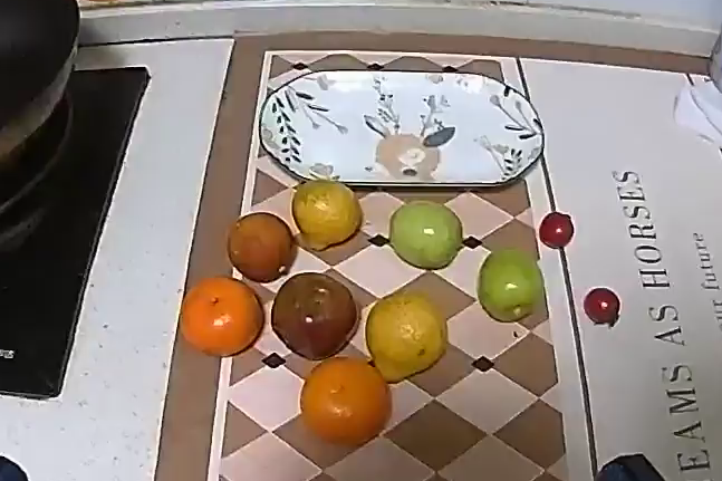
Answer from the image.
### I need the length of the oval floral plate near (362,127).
About 28.2 centimeters

